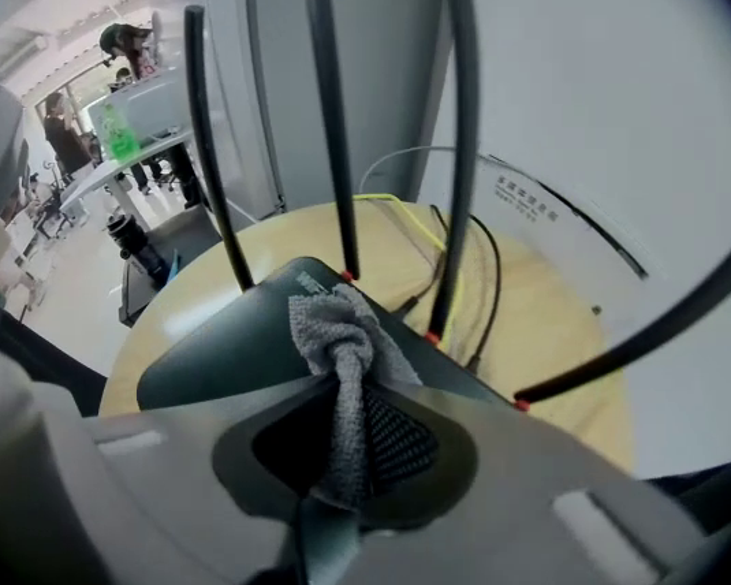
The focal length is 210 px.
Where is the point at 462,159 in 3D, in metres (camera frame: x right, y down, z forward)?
(0.039, -0.051, 0.068)

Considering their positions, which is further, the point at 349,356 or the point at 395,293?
the point at 395,293

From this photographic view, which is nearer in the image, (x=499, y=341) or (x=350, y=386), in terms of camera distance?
(x=350, y=386)

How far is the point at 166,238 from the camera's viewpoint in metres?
0.53

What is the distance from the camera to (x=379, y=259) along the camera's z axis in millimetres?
233

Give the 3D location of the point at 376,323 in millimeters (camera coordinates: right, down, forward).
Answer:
(6, 18, 118)

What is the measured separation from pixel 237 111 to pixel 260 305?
0.796 feet

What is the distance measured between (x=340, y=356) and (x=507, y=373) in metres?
0.16

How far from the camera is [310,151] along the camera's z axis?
0.29 metres

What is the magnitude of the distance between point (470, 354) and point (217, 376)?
7.91 inches

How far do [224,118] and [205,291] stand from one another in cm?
21.7

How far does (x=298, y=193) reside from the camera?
327 millimetres

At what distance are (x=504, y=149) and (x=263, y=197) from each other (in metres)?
0.38

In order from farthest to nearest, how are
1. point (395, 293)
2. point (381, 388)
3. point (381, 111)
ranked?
point (381, 111), point (395, 293), point (381, 388)

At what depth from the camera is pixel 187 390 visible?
0.322 ft

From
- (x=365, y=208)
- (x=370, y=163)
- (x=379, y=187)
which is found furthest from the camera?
(x=379, y=187)

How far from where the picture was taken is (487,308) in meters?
0.21

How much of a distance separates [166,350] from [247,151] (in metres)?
0.26

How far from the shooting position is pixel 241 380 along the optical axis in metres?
0.11

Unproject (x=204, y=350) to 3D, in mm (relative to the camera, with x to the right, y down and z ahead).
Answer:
(-108, 42, 114)

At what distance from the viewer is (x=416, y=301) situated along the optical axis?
0.594 feet

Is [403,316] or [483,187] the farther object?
[483,187]

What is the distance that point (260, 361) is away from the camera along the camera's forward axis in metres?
0.12
